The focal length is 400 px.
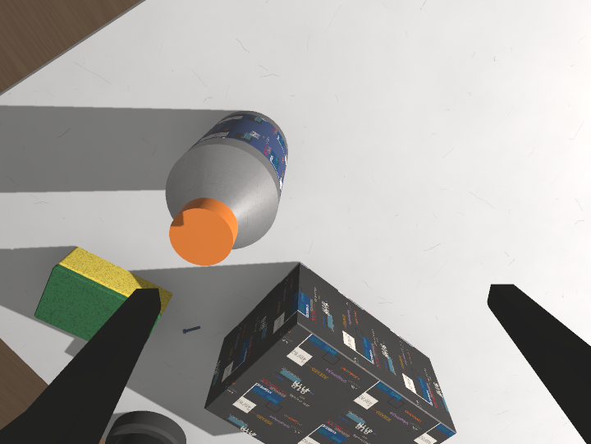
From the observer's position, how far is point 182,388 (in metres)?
0.441

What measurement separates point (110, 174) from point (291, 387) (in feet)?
0.762

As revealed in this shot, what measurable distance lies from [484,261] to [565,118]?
132mm

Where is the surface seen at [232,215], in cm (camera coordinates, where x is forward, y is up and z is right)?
(19.1, 0.3, -3.0)

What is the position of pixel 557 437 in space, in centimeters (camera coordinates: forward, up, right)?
(45.3, -24.5, 30.0)

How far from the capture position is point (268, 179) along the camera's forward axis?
8.57 inches

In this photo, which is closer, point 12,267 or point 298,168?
point 298,168

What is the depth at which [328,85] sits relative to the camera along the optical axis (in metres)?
0.301

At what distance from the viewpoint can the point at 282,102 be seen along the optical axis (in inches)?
12.09

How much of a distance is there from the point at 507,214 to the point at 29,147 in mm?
407

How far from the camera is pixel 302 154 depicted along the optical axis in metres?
0.324

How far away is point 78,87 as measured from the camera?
1.010ft

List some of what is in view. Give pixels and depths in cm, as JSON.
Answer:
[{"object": "bottle", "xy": [226, 187], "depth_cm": 20.0}, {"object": "sponge", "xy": [89, 293], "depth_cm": 34.4}, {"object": "bolt", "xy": [190, 330], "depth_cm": 40.1}, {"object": "box", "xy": [324, 373], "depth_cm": 30.8}]

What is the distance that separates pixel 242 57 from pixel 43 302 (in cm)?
27.1

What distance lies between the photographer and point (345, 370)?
0.306 m

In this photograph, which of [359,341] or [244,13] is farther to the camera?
[359,341]

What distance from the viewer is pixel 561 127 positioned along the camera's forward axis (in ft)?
1.010

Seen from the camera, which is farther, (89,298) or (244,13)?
(89,298)
